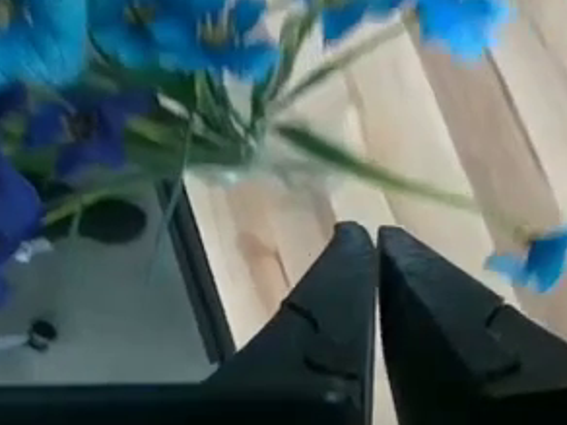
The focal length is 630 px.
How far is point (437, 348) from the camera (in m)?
0.067
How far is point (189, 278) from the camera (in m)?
0.433
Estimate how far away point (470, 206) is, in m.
0.393
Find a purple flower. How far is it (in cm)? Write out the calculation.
Location: (80, 129)
Edge pixels: (86, 98), (98, 163)
Apparent size = √((98 - 86)² + (163 - 98)²) = 66 px
True size ≈ 1.8 cm
Distance from the camera = focal length · true size / apparent size = 630 · 1.8 / 66 = 17.2 cm
